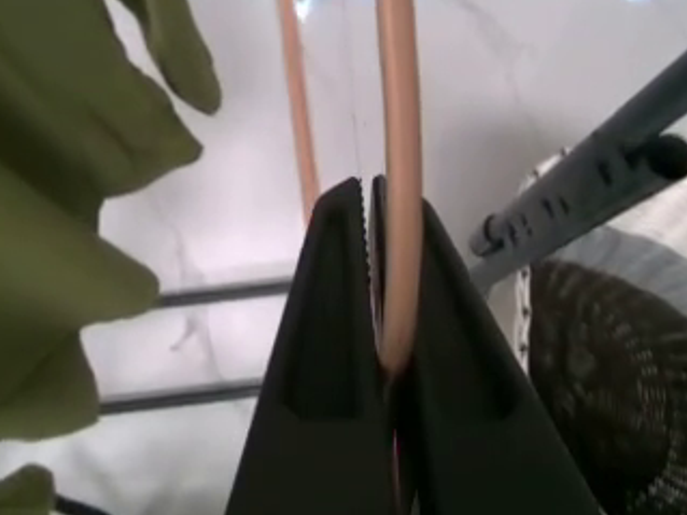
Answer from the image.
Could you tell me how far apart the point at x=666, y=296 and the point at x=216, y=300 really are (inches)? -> 24.1
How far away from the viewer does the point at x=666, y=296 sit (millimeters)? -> 888
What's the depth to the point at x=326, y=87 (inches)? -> 43.8
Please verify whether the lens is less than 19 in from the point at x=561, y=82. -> no
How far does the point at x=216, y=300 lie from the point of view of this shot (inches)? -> 40.7
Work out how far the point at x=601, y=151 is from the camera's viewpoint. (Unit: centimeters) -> 35.9
